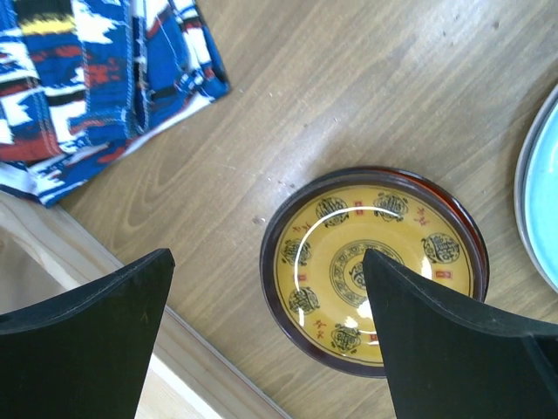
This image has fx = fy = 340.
fingertips → the plate at (392, 211) (metres): 0.118
the blue-red-white patterned cloth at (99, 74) from gripper fingertips (metres): 0.219
